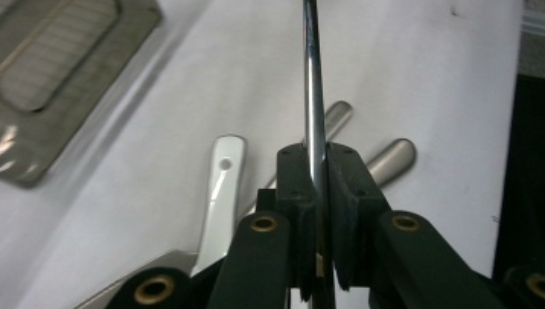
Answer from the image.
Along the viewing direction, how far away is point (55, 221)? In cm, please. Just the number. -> 18.8
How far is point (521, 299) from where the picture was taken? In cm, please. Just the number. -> 5.2
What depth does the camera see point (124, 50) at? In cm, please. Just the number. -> 22.0
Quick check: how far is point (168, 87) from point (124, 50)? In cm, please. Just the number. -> 3.7
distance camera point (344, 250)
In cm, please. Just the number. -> 7.8
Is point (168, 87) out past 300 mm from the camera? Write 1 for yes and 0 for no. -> 0
